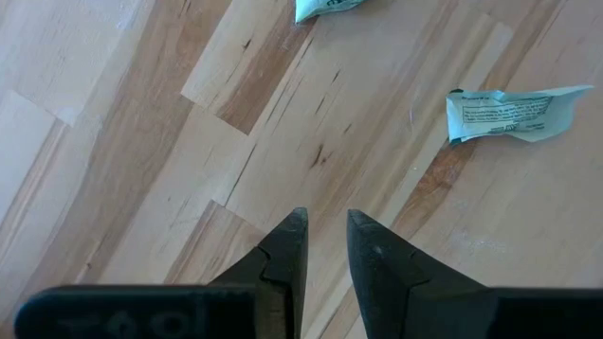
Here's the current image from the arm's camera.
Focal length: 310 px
Along the viewing direction, how far away is pixel (149, 240), in m?
0.171 m
Tell me the distance between the lone packet @ (514, 114) and pixel (308, 115). I need it in m.
0.098 m
Please report the distance between the lens and pixel (98, 162). I need it in m.
0.171 m
